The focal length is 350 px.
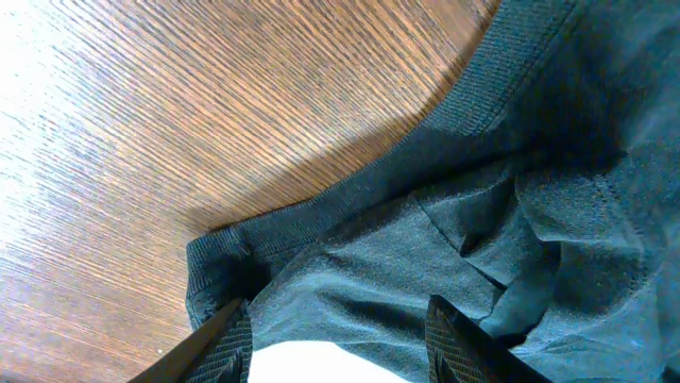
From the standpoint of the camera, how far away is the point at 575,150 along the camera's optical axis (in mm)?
117

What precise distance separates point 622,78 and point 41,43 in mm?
177

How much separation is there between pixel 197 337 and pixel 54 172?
4.04 inches

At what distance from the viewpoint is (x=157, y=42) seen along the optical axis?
0.10m

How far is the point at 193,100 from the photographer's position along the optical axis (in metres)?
0.11

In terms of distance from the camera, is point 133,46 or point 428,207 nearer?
point 133,46

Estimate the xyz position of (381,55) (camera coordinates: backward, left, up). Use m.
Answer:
(-0.108, -0.013, 0.042)

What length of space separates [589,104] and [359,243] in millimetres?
92

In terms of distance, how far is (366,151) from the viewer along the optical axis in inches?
4.99

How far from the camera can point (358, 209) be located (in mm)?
139

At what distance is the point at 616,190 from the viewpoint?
0.11 metres

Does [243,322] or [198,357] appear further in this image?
[243,322]

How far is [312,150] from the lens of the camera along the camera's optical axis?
12.6cm

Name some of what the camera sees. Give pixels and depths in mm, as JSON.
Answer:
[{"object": "shirt", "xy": [510, 245], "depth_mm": 136}]

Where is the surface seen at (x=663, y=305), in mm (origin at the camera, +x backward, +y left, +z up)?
(-183, -173, -61)

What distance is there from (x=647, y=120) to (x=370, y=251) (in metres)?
0.10

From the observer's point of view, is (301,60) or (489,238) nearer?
(301,60)

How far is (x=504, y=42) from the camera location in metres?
0.10
